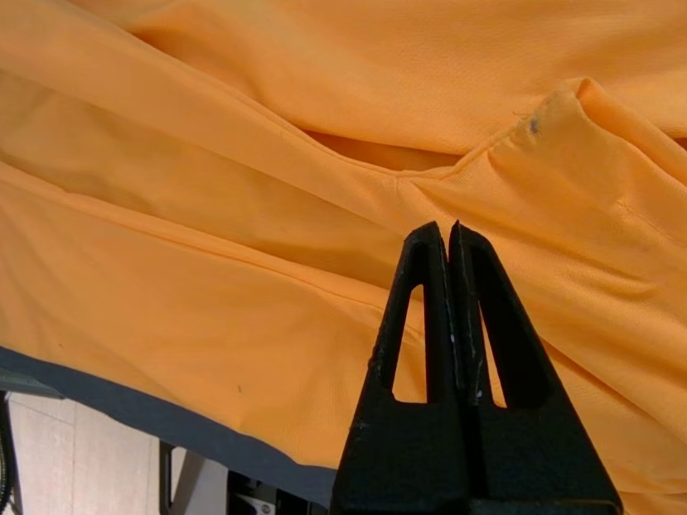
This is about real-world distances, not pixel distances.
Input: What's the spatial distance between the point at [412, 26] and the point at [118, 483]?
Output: 1158mm
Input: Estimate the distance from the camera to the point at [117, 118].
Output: 258mm
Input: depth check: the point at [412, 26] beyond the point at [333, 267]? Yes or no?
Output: no
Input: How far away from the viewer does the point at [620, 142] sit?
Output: 145mm
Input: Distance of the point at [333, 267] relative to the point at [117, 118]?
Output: 126mm
